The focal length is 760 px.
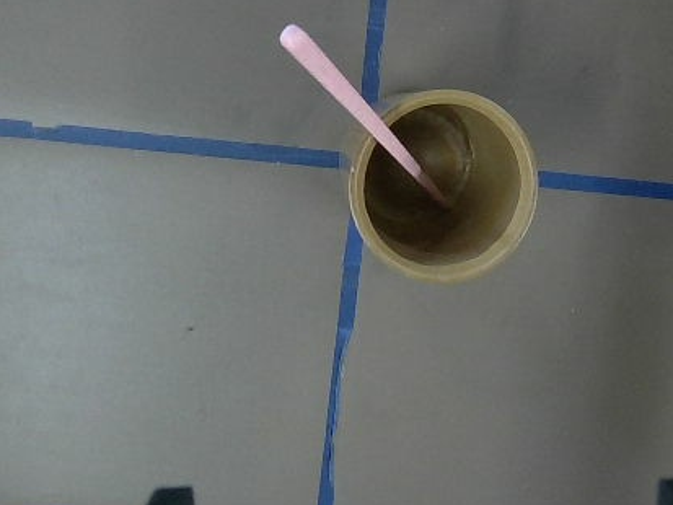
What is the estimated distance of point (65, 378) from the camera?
1.508 feet

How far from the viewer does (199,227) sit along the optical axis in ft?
1.46

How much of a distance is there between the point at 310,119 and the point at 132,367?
18.1 cm

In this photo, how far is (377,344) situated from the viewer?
1.511 ft

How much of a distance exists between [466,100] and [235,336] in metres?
0.22

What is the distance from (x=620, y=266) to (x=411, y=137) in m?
0.15

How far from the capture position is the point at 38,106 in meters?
0.43

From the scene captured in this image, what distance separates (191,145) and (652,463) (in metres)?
0.35

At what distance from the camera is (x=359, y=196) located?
1.052 feet

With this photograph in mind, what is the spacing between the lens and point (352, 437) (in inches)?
18.58

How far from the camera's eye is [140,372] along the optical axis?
0.46 metres

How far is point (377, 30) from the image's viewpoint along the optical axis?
424mm

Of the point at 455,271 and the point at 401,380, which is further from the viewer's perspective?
the point at 401,380

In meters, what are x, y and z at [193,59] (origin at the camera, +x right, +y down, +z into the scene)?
(-0.080, -0.108, 0.425)

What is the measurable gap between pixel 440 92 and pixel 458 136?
114 mm

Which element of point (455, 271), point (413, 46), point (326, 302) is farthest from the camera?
point (326, 302)

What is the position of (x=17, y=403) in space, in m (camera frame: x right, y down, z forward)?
(-0.190, 0.090, 0.462)

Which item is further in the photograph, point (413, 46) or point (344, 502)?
point (344, 502)

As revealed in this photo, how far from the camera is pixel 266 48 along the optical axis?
1.393ft

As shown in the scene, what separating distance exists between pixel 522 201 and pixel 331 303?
165 millimetres

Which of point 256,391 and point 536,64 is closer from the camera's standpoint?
point 536,64

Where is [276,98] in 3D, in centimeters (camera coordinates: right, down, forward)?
(-3.4, -8.8, 43.0)

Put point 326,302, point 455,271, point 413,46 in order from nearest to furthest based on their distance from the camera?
point 455,271 → point 413,46 → point 326,302
